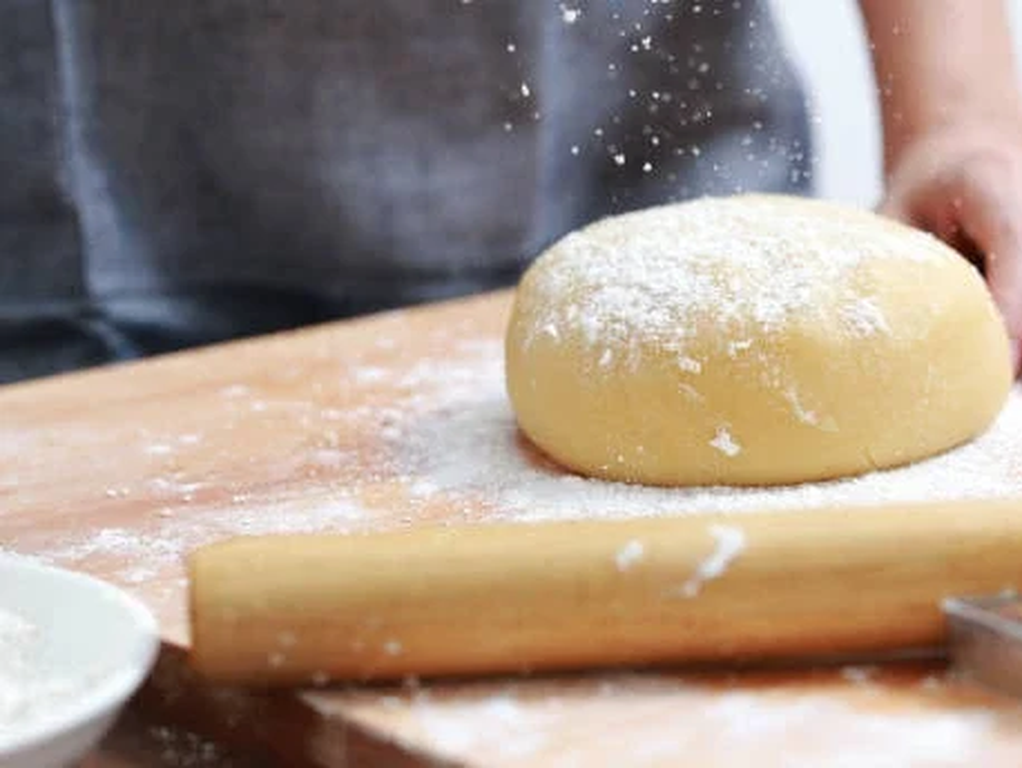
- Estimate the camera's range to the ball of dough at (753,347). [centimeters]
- 93 cm.
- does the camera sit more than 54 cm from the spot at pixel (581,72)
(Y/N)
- Y.
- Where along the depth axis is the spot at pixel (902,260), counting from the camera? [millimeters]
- 970 mm.
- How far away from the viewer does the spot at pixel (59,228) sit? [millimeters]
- 1194 mm.
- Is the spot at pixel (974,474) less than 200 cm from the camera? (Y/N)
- Y.
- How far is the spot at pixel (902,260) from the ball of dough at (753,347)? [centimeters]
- 7 cm.
